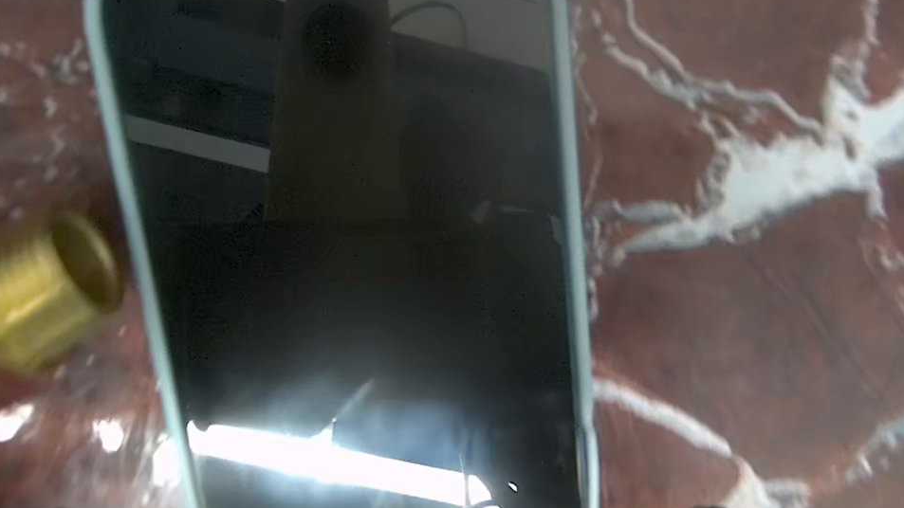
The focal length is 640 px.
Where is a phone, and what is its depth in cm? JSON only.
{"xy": [333, 45], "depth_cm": 10.1}
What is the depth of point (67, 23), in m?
0.106
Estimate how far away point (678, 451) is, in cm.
13.0
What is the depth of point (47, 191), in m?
0.111
